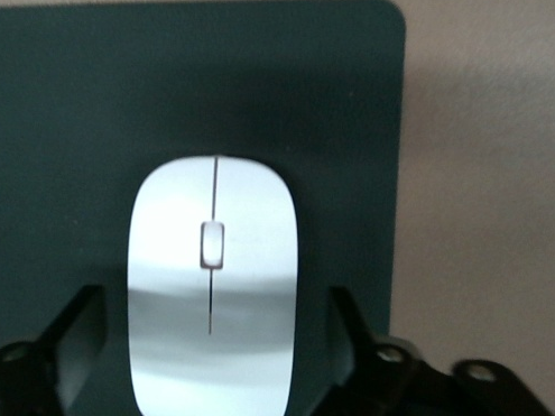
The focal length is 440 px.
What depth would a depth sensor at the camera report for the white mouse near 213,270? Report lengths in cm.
15.2 cm.
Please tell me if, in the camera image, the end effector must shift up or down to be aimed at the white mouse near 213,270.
Up.
